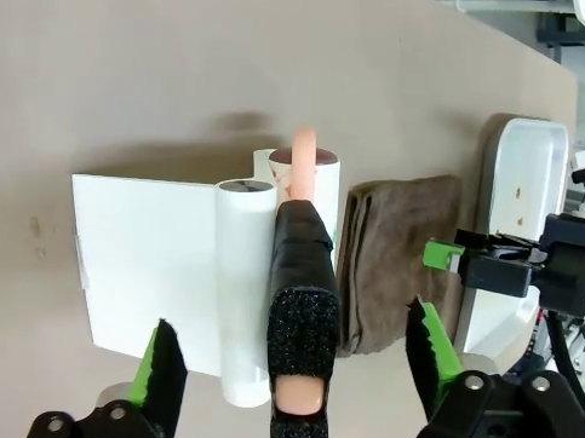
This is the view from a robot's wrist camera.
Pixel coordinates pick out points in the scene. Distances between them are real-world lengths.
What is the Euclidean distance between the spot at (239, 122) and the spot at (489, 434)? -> 224 mm
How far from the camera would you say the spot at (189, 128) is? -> 245 mm
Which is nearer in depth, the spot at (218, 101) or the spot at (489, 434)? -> the spot at (489, 434)
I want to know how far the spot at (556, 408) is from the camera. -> 82 mm
